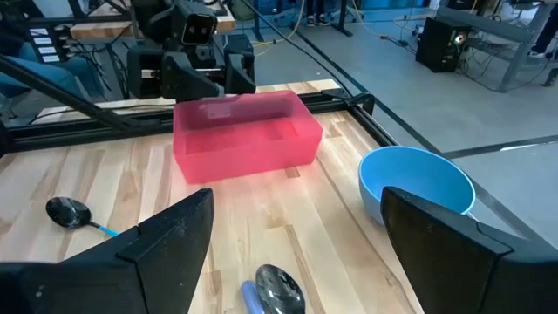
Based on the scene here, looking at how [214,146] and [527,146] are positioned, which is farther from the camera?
[527,146]

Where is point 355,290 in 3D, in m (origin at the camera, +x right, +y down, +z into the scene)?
(0.092, 0.161, 0.336)

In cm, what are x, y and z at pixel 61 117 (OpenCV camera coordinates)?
(-49.9, -8.5, 64.7)

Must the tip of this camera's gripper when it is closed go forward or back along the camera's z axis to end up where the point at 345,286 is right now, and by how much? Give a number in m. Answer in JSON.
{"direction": "forward", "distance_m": 0.230}

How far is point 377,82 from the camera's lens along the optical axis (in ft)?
9.623

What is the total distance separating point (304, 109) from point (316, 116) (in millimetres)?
123

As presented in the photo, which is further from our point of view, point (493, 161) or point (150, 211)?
point (493, 161)

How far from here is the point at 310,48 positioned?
3.818m

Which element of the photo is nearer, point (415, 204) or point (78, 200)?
point (415, 204)

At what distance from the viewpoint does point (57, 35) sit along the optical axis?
54.18 inches

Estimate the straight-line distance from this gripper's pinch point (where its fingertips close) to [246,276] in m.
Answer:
0.279

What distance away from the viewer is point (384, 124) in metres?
2.260

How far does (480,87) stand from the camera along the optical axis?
111.73 inches

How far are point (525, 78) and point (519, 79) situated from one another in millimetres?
100

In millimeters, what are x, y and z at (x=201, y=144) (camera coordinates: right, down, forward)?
(-153, -20, 569)

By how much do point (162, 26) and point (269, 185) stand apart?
0.288 meters

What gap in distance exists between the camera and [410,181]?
450 millimetres

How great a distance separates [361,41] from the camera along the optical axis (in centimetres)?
412.3

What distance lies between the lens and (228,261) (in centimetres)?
36.5

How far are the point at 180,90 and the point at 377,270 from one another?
336mm

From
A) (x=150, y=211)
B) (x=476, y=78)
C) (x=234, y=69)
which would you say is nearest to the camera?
(x=234, y=69)

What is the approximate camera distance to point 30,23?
1.340 metres

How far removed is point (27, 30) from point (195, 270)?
1.836m

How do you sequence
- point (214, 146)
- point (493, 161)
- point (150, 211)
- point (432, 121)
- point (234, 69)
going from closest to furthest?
point (234, 69), point (150, 211), point (214, 146), point (493, 161), point (432, 121)

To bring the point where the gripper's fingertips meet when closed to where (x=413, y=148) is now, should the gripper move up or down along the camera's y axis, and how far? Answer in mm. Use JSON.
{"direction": "up", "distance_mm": 27}

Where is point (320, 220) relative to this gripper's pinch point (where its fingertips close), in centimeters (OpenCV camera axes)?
(5.2, 7.9, 31.1)

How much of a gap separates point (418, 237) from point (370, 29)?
518.4 centimetres
